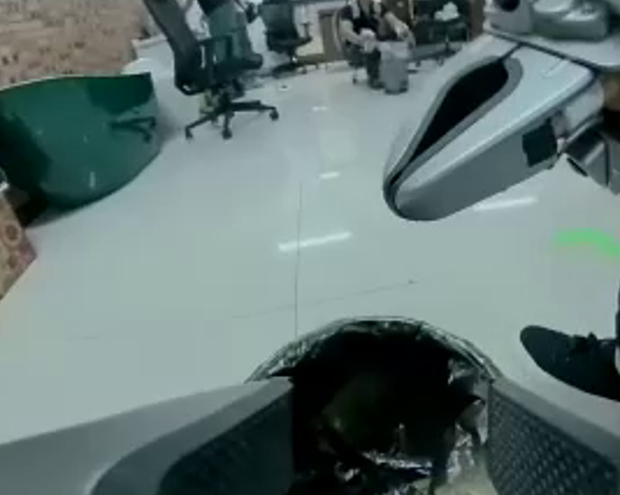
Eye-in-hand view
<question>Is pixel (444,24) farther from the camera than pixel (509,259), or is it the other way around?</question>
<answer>Pixel (444,24)</answer>
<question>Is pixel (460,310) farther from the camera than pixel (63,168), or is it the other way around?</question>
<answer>Pixel (63,168)</answer>
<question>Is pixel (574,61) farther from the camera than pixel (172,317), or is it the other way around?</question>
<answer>Pixel (172,317)</answer>
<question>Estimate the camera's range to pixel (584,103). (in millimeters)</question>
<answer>110 millimeters</answer>
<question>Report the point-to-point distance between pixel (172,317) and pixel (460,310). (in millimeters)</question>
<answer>715 millimeters</answer>
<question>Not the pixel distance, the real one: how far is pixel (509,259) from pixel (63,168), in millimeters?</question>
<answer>1973 millimeters</answer>
